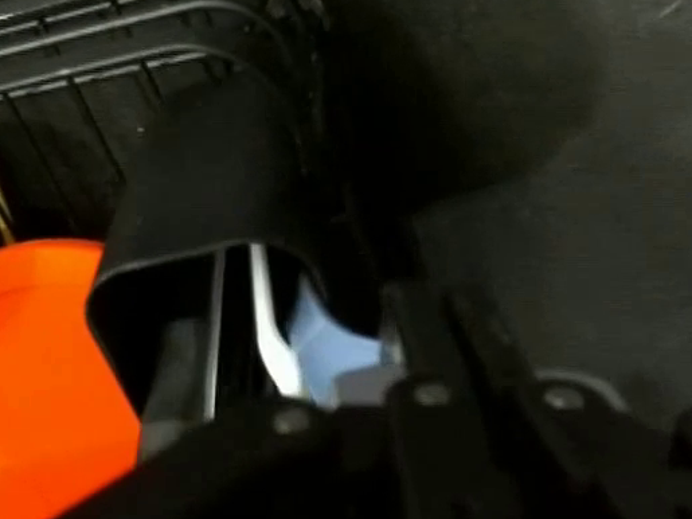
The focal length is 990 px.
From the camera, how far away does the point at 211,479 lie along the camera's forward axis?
10.7cm

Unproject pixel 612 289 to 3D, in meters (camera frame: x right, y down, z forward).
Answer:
(0.104, 0.012, 0.398)

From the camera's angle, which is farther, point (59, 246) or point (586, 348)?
point (586, 348)

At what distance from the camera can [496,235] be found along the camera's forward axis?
39.0 centimetres

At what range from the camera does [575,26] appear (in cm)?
33.0

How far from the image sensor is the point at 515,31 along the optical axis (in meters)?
0.34

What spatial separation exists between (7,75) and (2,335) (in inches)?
4.02

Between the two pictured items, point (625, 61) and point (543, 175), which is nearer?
point (625, 61)

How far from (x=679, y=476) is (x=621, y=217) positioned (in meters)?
0.28

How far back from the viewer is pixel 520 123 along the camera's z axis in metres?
0.36

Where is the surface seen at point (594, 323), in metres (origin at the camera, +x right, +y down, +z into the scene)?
(0.100, 0.026, 0.411)

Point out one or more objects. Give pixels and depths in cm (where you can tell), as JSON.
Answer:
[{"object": "fork", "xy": [332, 347]}, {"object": "orange dish", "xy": [11, 394], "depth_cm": 36.4}]

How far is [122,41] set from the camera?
29.4 cm

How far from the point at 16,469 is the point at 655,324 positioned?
0.850 feet

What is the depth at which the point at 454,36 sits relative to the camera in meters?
0.34

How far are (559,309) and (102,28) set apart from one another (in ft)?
0.74

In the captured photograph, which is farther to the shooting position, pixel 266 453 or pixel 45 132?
pixel 45 132

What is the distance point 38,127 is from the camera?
0.36m
